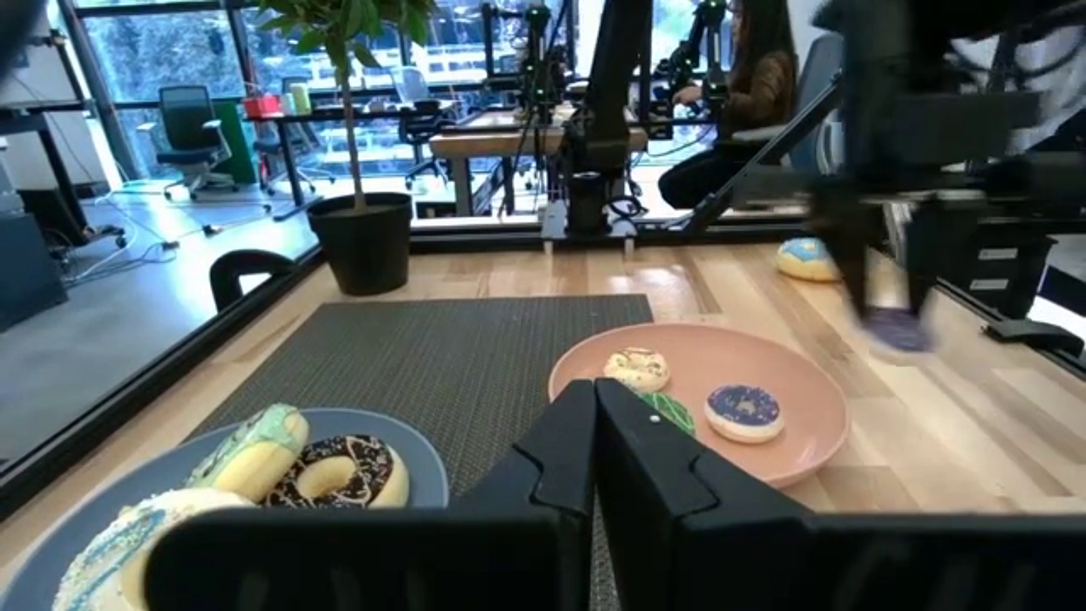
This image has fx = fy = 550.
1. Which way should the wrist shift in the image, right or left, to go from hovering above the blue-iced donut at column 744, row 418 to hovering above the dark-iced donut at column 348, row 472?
Left.
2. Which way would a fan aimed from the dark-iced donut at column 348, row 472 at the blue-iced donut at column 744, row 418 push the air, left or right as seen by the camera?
Right.
